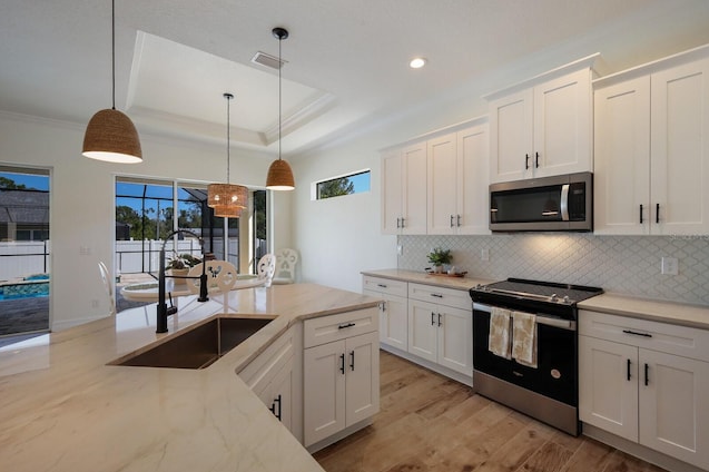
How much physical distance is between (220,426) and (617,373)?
235cm

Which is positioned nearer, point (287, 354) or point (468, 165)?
point (287, 354)

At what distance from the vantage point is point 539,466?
6.19 ft

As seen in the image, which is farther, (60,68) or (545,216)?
(60,68)

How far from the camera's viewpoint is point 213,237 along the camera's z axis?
5844mm

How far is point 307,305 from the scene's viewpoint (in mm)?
2038

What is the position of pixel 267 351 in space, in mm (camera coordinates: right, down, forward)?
(-405, 537, 1473)

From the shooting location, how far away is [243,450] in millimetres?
686

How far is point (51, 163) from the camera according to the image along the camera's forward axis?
429 cm

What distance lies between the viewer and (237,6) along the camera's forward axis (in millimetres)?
2145

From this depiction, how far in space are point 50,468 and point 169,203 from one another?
5.37 m

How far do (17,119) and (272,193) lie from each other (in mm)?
3588

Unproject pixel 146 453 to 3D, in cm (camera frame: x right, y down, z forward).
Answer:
(-44, 46, 67)

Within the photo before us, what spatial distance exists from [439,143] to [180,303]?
9.07 ft

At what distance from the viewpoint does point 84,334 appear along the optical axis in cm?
144

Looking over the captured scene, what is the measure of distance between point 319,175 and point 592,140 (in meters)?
4.12

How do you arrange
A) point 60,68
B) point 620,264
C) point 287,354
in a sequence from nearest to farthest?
point 287,354, point 620,264, point 60,68

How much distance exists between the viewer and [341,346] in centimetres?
201

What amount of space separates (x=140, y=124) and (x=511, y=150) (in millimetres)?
4734

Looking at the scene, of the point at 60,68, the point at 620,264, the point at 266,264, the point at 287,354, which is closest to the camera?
the point at 287,354

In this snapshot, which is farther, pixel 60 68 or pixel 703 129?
pixel 60 68

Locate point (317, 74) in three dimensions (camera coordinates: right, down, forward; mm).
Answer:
(-358, -1580, 3074)

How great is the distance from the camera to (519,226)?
2.62 metres
